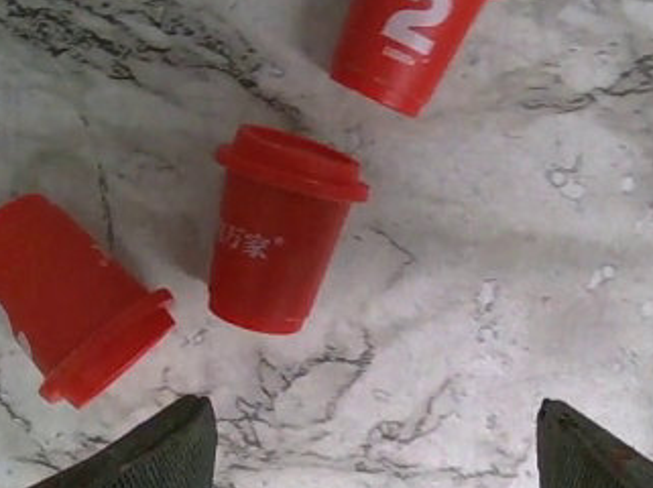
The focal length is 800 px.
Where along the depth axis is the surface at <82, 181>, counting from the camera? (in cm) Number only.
20.1

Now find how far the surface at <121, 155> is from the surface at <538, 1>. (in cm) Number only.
11.6

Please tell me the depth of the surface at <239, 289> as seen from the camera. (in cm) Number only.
18.3

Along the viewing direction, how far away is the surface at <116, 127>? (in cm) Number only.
20.2

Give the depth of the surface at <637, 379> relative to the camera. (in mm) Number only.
224

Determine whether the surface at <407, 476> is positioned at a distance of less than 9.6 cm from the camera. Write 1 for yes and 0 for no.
0

